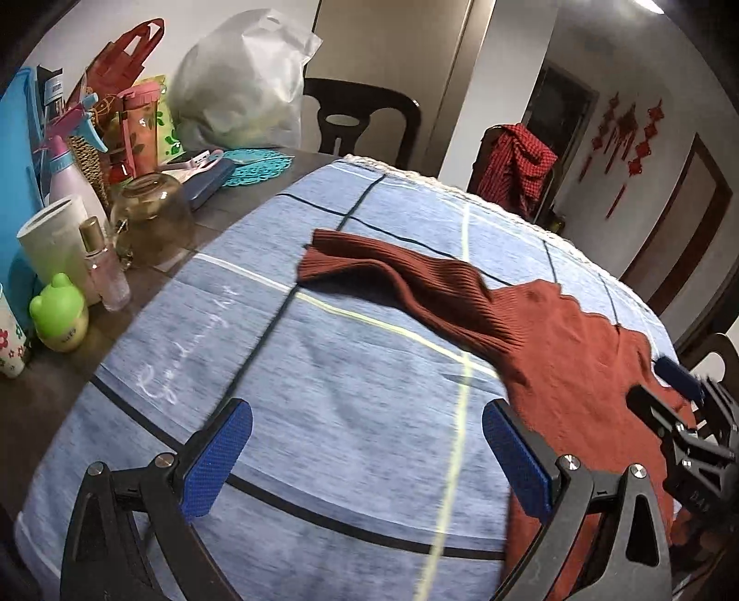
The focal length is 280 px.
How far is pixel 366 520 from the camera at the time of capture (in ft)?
0.435

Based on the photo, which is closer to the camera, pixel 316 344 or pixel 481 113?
pixel 316 344

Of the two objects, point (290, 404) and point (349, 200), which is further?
point (349, 200)

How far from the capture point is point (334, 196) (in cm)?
37.2

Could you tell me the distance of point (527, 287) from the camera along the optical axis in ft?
1.027

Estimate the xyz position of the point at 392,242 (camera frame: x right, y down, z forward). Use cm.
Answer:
(3.3, -8.9, 32.6)

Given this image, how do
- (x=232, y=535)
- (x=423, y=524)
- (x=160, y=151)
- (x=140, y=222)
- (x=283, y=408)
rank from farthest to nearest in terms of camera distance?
(x=160, y=151) → (x=140, y=222) → (x=283, y=408) → (x=423, y=524) → (x=232, y=535)

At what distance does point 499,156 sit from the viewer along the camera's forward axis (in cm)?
89.9

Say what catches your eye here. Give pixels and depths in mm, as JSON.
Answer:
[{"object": "rust-red ribbed knit sweater", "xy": [544, 332], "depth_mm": 266}, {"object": "blue checked cloth", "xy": [351, 416], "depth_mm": 177}]

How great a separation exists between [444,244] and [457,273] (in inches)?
4.76

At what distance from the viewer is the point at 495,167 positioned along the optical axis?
36.48 inches

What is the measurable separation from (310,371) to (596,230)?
2.983m

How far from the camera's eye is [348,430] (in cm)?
17.0

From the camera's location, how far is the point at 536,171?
87.3cm

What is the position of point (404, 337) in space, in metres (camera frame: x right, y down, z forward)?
(0.032, 0.016, 0.229)

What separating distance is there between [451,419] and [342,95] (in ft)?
2.444

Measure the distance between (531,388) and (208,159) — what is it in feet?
1.784

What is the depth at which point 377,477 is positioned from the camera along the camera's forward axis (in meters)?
0.152
